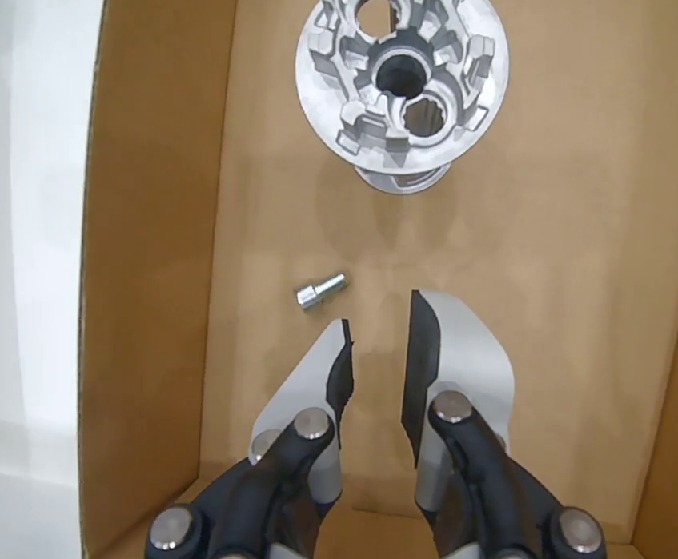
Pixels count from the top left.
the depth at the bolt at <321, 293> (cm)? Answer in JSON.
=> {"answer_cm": 16.7}
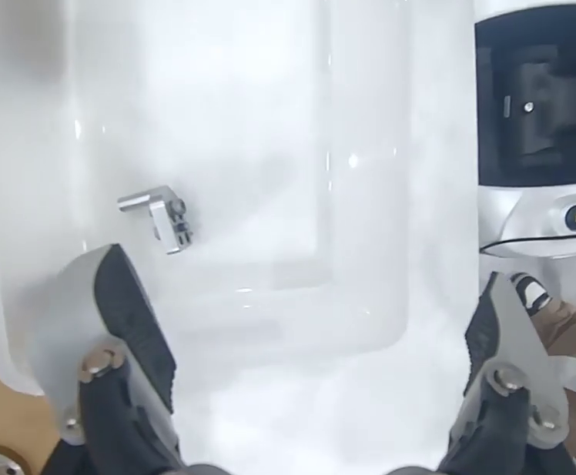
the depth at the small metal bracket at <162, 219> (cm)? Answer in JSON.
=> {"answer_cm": 23.4}
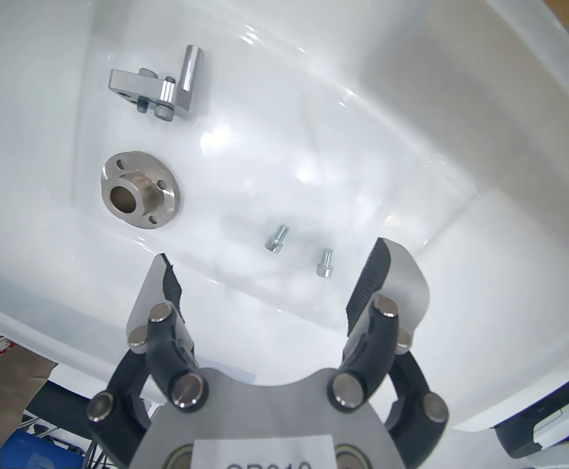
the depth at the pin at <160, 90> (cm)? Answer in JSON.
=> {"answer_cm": 11.4}
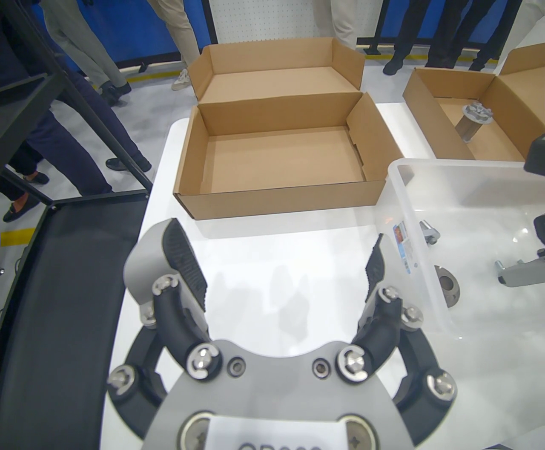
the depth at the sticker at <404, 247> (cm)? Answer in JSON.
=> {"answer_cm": 22.6}
